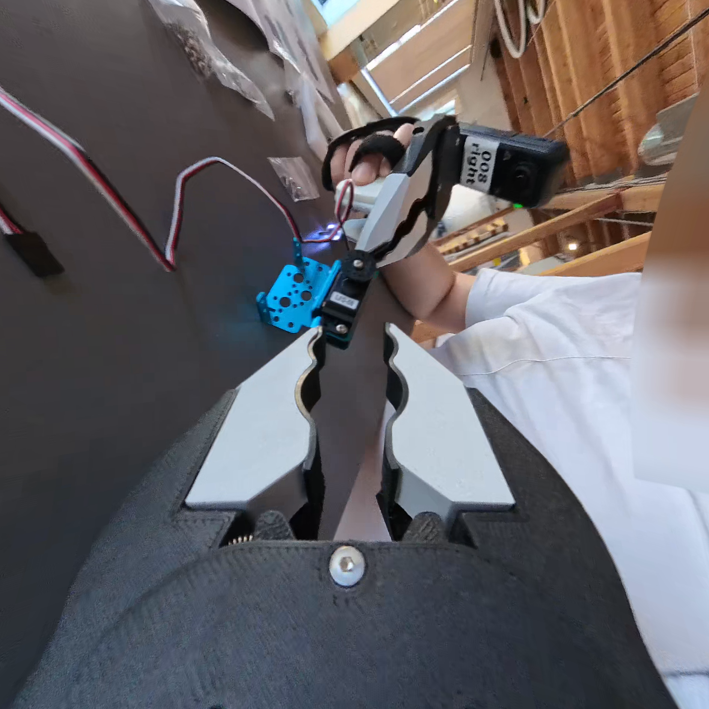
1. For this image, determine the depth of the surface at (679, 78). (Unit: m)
2.924
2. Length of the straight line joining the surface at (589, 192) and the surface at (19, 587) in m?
5.823
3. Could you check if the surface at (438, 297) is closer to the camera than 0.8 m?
Yes
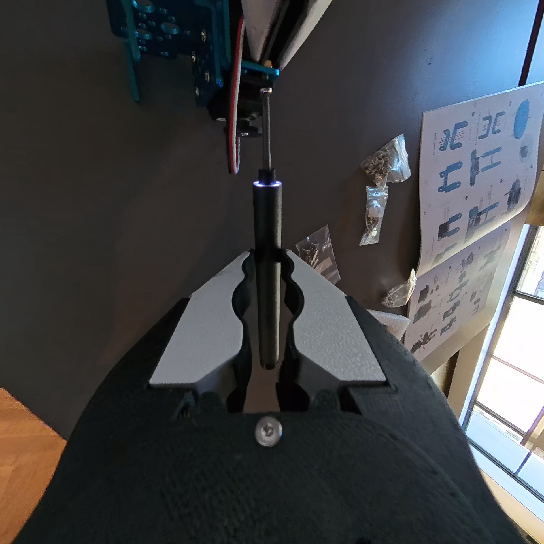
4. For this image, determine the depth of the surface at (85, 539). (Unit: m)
0.037
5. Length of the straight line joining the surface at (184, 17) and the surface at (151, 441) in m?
0.141
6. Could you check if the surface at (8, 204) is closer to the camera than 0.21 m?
Yes
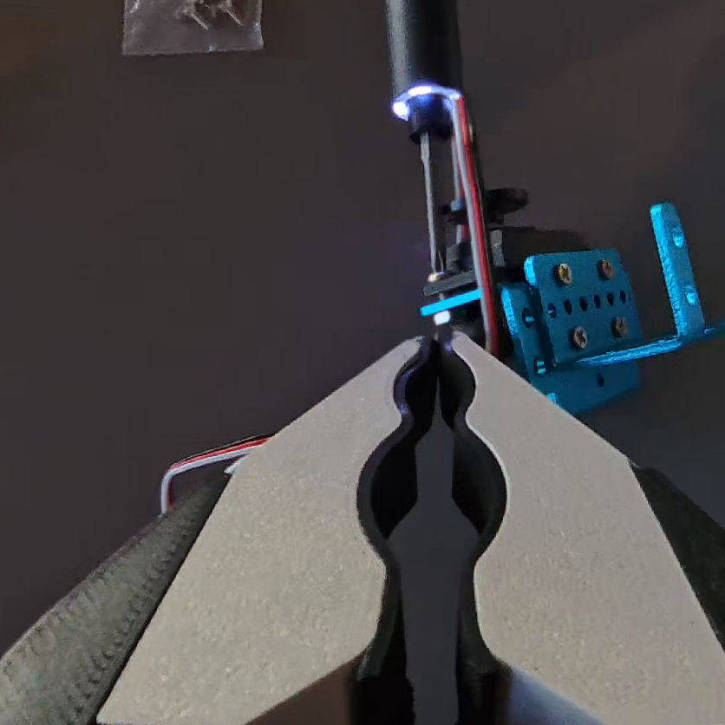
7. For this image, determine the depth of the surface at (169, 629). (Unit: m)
0.076
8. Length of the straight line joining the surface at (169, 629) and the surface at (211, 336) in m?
0.129
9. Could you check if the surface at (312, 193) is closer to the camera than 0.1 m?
No
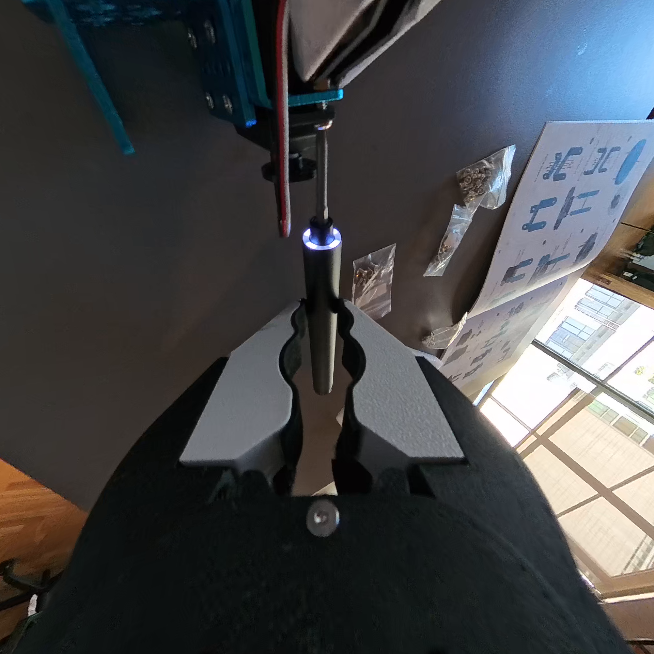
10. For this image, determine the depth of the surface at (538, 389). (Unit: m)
3.641
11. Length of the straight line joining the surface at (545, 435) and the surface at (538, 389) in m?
0.679
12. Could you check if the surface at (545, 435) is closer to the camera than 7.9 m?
Yes
